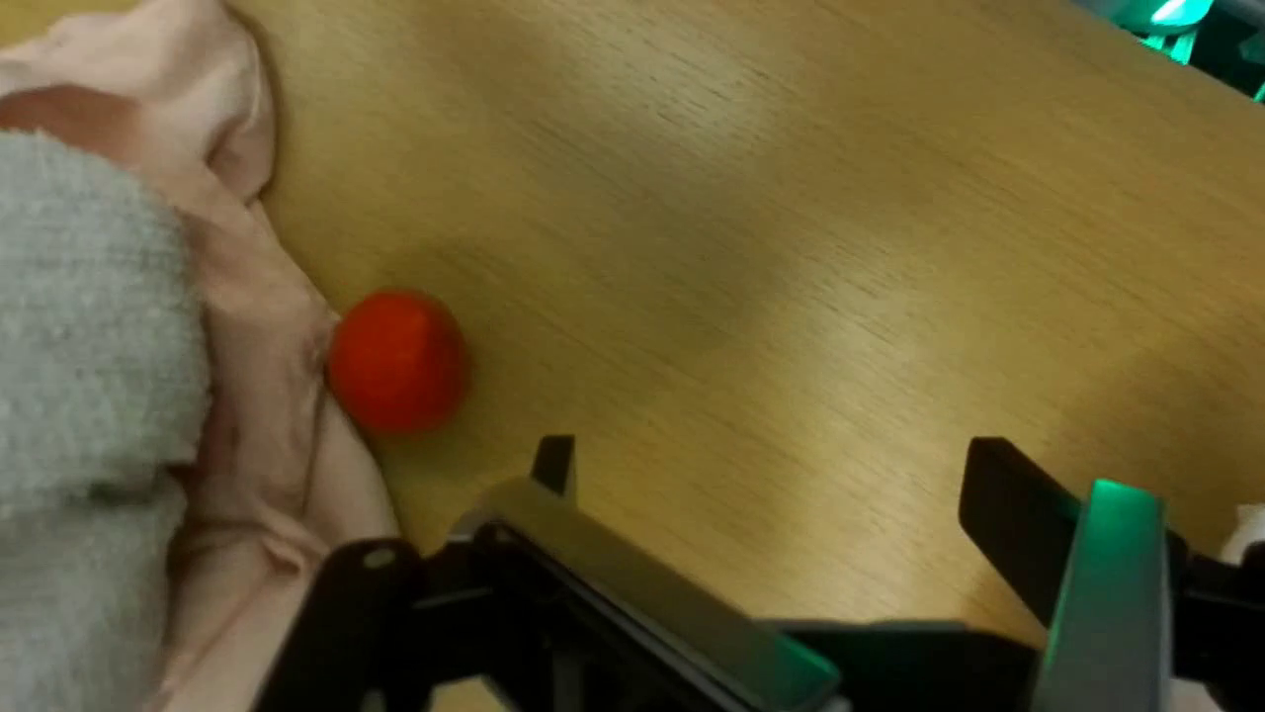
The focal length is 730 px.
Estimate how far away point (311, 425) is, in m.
0.240
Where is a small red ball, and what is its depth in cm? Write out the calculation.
Position in the image: (397, 349)
Edges: (398, 291), (398, 432)
Apparent size = 432 − 291 = 141 px
Real size ≈ 4.6 cm
Distance from the camera = focal length × real size ÷ apparent size = 730 × 4.6 ÷ 141 = 23.8 cm
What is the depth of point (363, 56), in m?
0.275
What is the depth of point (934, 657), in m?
0.089
